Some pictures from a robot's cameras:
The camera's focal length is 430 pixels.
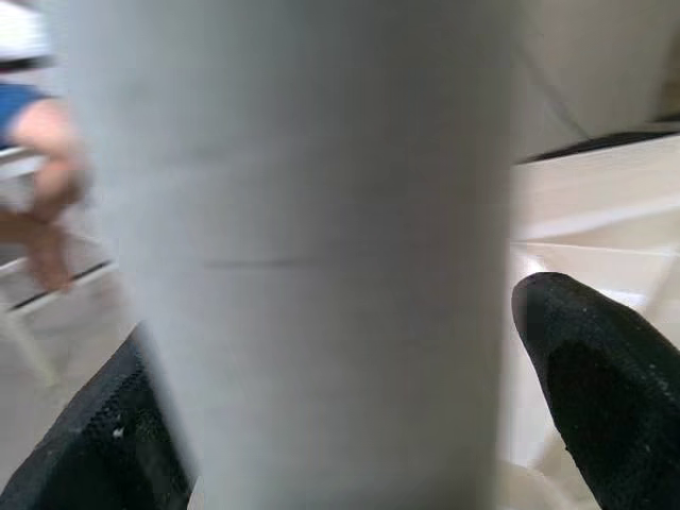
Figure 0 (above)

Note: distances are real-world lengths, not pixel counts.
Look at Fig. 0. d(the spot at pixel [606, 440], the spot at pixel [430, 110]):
2.3 inches.
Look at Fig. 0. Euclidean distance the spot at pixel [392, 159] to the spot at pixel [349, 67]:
0.4 inches.
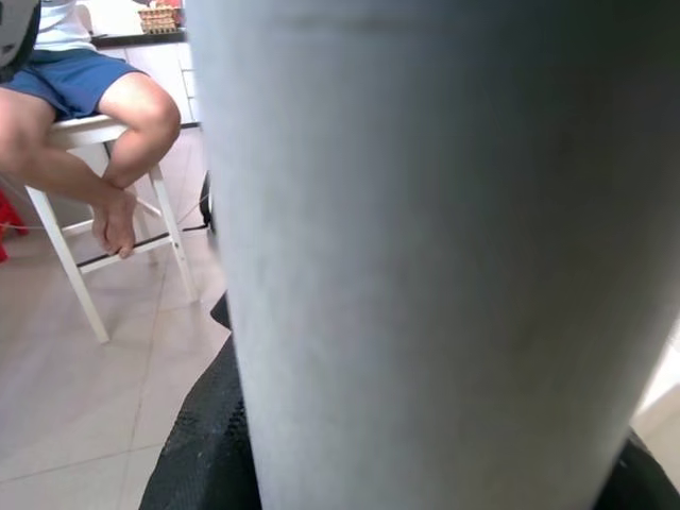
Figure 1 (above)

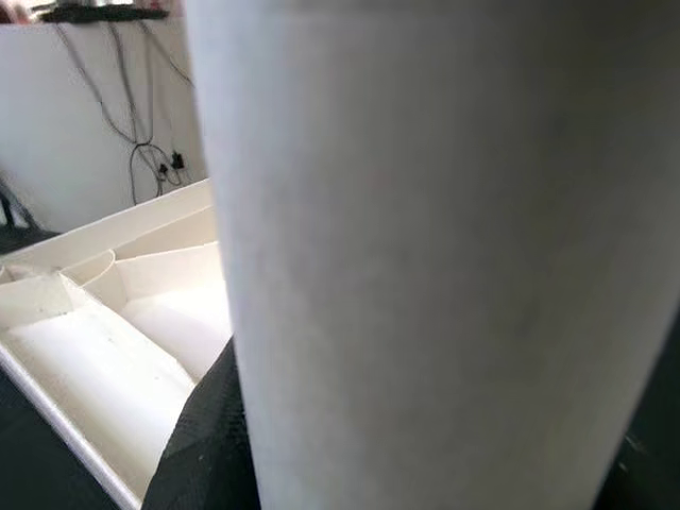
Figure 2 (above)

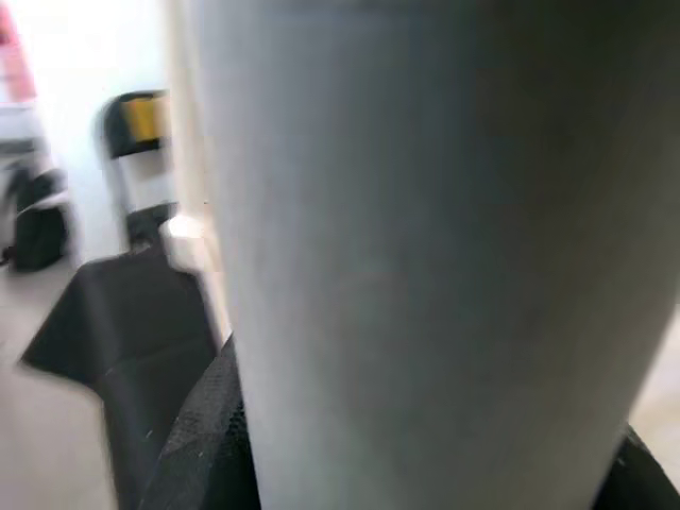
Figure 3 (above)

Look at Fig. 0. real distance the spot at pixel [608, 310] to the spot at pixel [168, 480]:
2.9 inches.
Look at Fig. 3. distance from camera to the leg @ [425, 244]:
1.7 inches.
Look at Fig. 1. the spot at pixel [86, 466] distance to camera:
35.7 inches.
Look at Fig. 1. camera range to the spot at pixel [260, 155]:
1.8 inches.
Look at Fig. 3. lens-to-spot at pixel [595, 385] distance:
2.0 inches.
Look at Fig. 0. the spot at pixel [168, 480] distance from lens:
2.6 inches.
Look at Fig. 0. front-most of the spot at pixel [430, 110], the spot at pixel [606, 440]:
The spot at pixel [430, 110].
